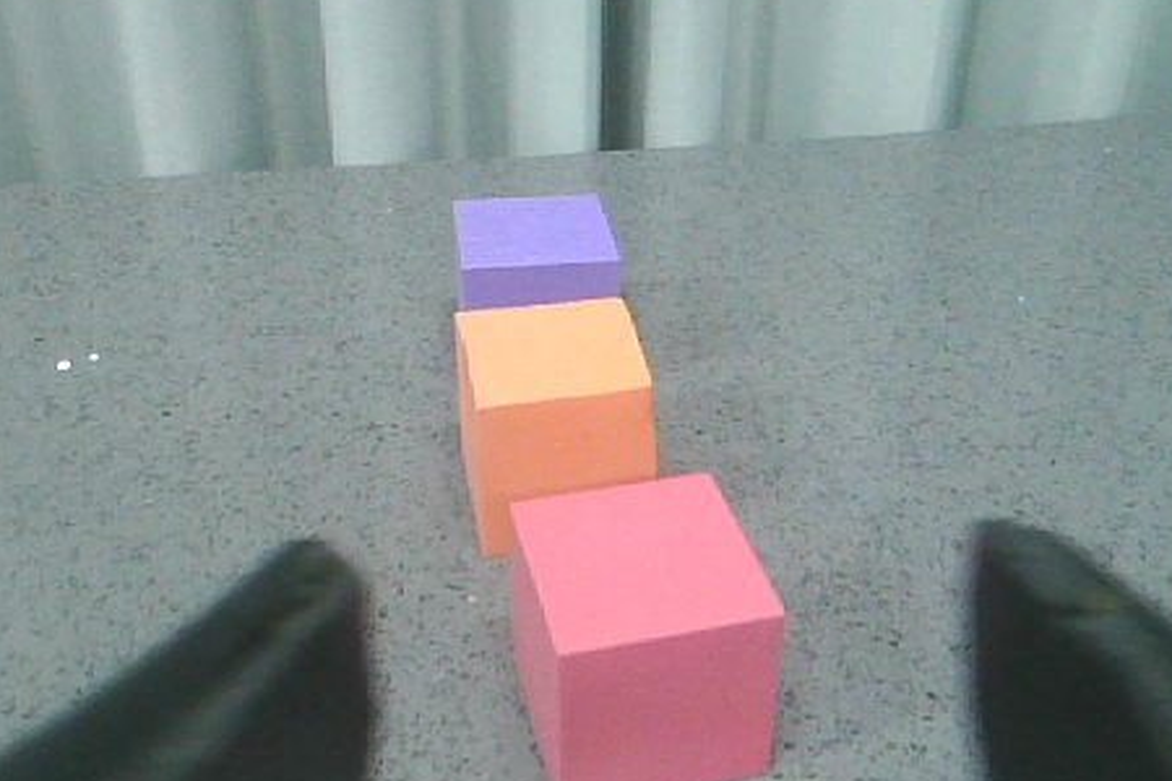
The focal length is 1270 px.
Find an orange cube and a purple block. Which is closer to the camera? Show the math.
Orange cube: pixel (558, 381), depth ≈ 40.8 cm
Purple block: pixel (530, 251), depth ≈ 48.9 cm
Comparison: 40.8 < 48.9
Closer: orange cube
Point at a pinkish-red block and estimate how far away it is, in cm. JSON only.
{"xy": [649, 615], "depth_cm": 32.0}
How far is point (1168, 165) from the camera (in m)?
0.73
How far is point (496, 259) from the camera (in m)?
0.48
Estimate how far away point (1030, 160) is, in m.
0.73
